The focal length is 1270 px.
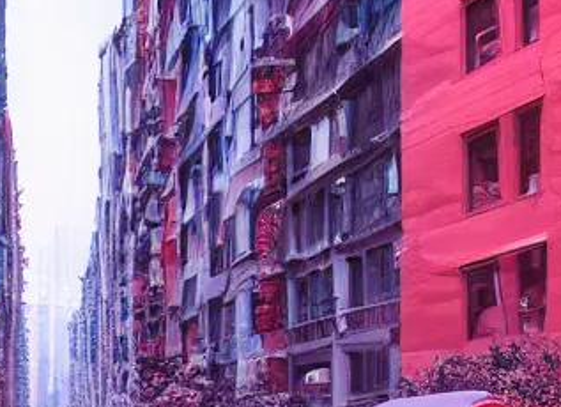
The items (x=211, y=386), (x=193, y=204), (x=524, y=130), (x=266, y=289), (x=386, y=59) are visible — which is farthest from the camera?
(x=193, y=204)

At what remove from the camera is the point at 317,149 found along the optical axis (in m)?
25.5

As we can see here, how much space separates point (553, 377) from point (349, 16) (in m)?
10.5

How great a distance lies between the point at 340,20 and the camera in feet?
78.1

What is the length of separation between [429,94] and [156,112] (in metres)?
50.6

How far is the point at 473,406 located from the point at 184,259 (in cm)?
4446

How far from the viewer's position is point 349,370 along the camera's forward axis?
21.6 metres

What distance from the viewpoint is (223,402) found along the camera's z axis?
1438 inches

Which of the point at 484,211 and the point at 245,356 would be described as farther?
the point at 245,356

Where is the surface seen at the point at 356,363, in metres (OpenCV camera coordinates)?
(1.27, 2.66, 21.10)

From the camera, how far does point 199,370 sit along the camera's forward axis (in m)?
42.1

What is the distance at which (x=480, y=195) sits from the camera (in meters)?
16.8

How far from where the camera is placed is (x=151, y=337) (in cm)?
7152

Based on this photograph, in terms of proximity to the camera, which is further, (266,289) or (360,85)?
(266,289)

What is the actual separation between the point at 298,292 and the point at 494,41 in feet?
35.5

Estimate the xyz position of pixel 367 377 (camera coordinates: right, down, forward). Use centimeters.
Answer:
(142, 285, 2078)

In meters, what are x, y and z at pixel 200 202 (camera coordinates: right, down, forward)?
(-3.06, -0.04, 49.25)

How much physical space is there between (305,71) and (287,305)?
4904 mm

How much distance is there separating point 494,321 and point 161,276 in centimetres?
4940

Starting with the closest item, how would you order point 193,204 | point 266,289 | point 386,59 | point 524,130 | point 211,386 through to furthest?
1. point 524,130
2. point 386,59
3. point 266,289
4. point 211,386
5. point 193,204

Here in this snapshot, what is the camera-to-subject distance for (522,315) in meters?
15.5

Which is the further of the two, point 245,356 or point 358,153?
point 245,356

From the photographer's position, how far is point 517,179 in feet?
52.3
